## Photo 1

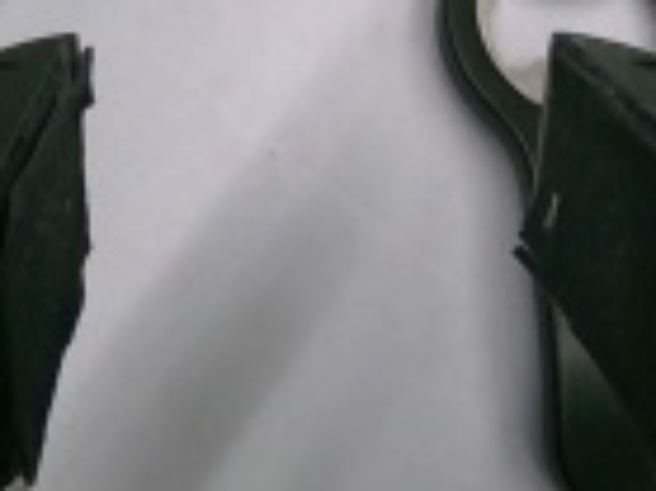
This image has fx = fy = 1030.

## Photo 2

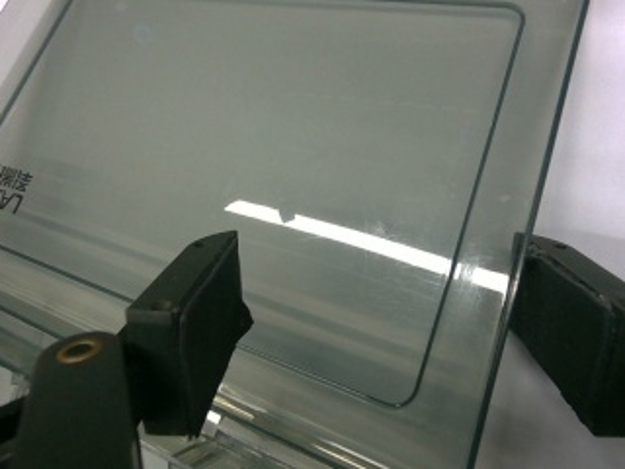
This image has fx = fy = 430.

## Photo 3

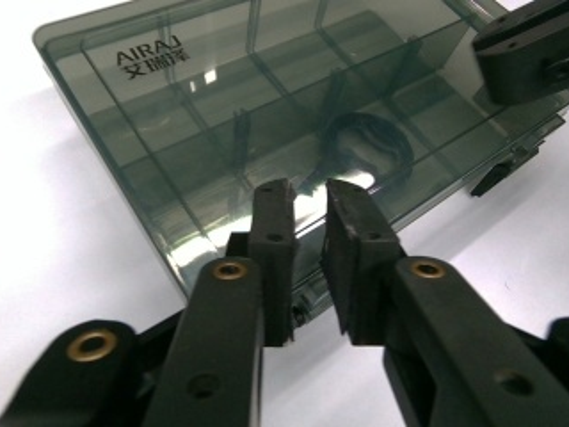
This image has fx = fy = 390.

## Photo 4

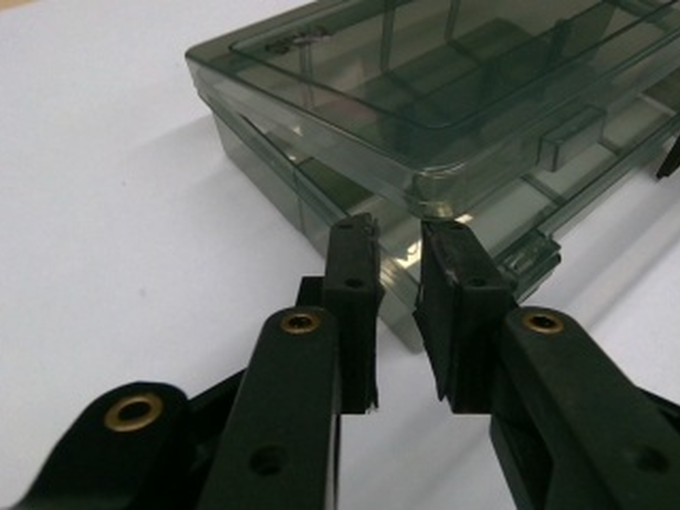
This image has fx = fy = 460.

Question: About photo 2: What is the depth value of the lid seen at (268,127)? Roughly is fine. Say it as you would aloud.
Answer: Fourteen centimetres.

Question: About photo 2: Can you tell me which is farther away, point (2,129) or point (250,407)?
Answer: Point (2,129).

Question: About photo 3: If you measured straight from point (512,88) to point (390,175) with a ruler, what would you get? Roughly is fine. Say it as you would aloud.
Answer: Seven centimetres.

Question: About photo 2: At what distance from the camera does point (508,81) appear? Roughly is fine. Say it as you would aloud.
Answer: Eleven centimetres.

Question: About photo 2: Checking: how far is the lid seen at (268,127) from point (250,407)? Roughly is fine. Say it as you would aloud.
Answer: Eight centimetres.

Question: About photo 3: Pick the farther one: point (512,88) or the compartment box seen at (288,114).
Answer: The compartment box seen at (288,114).

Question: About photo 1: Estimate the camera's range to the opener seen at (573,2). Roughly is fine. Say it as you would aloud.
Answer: Seventeen centimetres.

